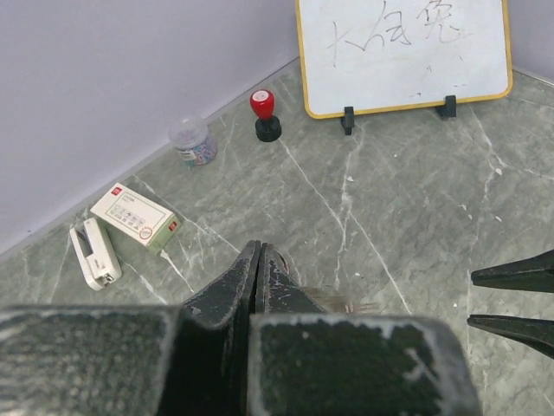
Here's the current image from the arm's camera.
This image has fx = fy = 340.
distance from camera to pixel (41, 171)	477 millimetres
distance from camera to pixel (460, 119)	504 millimetres
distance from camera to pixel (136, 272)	445 millimetres
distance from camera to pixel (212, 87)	585 millimetres
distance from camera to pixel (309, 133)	533 millimetres
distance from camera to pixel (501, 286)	188 millimetres
